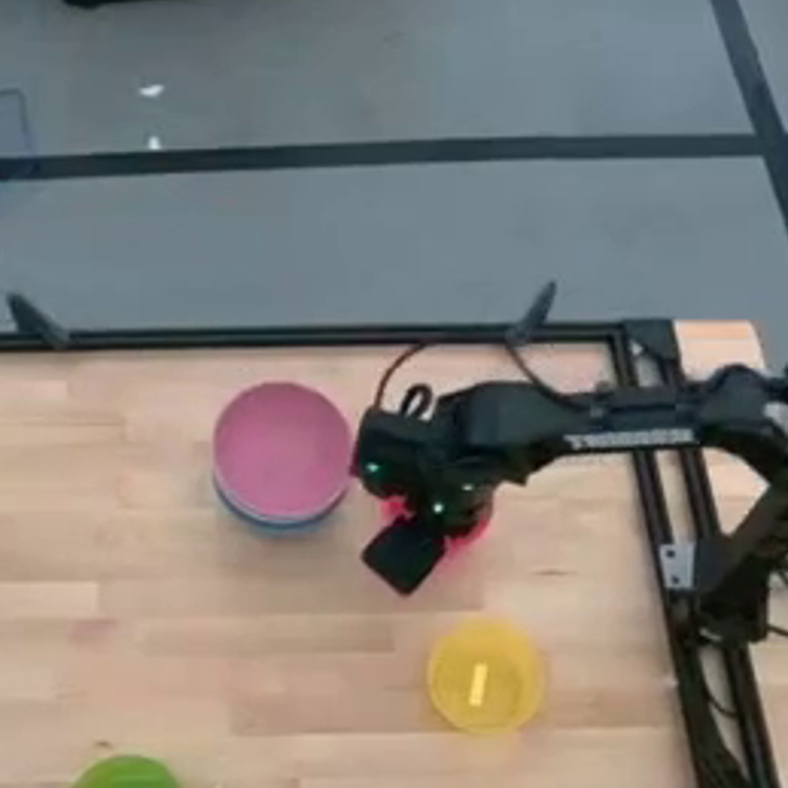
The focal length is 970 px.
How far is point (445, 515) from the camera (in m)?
0.903
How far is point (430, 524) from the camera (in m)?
0.932
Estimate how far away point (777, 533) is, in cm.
80.1
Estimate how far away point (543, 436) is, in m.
0.756
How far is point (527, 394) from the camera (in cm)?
77.5
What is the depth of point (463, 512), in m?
0.889
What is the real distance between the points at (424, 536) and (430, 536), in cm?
1.8
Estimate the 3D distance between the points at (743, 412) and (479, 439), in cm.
19.0
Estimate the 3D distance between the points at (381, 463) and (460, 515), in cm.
10.0
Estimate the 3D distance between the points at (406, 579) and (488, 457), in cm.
17.8
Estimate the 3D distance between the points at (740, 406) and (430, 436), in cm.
24.5
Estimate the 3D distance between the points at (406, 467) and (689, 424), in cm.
23.6
